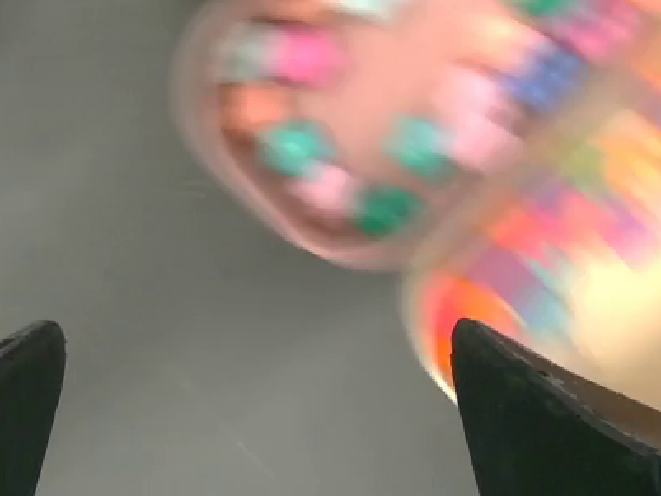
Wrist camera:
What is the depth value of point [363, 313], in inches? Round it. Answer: 11 in
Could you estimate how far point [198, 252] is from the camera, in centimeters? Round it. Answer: 26 cm
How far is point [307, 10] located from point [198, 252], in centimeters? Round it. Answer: 10 cm
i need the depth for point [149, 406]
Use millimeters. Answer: 272 mm
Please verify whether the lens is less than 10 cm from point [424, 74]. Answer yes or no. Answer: no
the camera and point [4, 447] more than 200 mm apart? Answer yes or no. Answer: no
